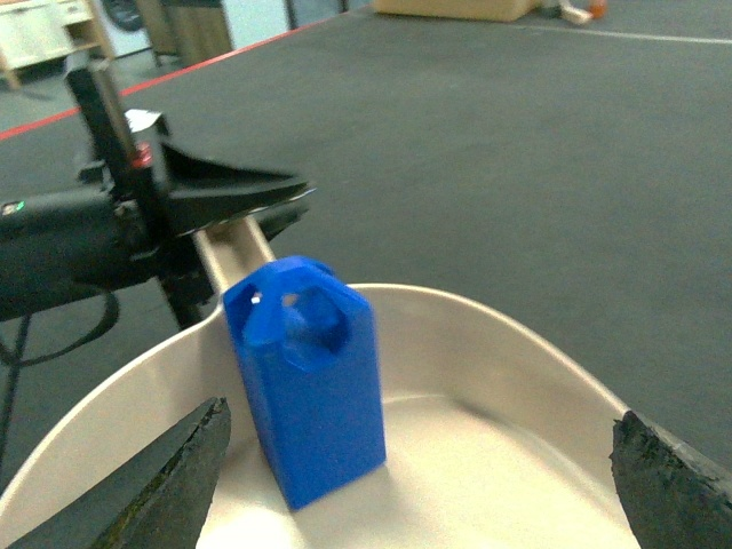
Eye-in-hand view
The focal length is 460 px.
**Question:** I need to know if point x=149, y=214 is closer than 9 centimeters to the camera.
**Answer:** no

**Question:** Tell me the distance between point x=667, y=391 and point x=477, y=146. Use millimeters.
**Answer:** 442 millimeters

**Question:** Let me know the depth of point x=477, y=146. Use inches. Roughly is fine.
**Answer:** 26 inches

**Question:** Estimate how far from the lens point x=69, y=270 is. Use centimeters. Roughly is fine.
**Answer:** 21 centimeters

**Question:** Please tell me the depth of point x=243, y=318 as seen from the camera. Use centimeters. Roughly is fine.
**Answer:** 16 centimeters

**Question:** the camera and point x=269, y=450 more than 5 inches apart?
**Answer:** yes

